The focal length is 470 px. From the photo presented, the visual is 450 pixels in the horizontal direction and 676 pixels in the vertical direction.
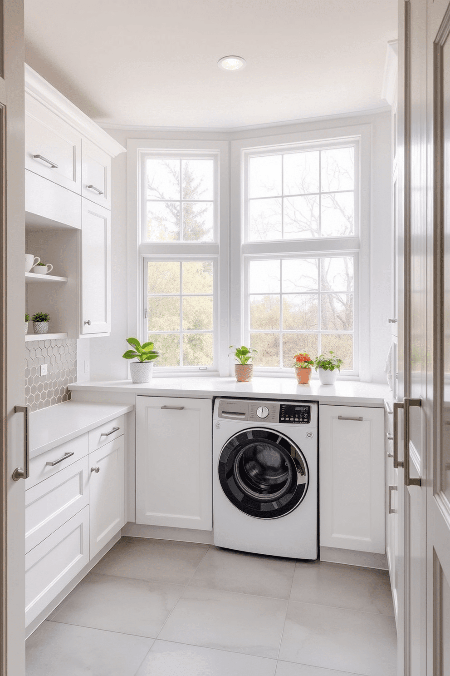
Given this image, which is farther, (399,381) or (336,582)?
(336,582)

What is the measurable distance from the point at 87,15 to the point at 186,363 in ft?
7.00

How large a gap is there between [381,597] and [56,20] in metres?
3.11

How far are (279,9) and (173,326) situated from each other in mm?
2020

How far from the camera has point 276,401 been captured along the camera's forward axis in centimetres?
269

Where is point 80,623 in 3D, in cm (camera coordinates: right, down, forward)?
(-64, 126, 208)

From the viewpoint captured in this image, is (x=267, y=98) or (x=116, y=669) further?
(x=267, y=98)

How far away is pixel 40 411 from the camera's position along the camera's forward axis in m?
2.68

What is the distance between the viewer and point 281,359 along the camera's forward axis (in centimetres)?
338

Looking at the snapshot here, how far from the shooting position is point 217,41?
7.55ft

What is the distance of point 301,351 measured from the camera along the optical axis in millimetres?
3328

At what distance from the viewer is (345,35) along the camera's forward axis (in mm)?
2258

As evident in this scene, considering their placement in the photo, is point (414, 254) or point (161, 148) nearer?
point (414, 254)

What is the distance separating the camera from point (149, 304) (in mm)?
3436

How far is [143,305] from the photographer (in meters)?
3.42

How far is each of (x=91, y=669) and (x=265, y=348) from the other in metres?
2.16

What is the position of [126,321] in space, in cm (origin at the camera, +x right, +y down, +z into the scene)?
(-70, -12, 336)

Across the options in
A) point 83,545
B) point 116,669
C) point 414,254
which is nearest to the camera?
point 414,254

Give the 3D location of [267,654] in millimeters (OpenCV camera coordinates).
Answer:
(172, 1278, 1907)

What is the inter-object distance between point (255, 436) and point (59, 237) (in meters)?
1.58

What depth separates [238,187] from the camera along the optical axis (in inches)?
133

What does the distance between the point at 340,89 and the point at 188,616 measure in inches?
116

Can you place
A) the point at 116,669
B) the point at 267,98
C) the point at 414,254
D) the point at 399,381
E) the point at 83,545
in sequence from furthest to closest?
the point at 267,98, the point at 83,545, the point at 116,669, the point at 399,381, the point at 414,254
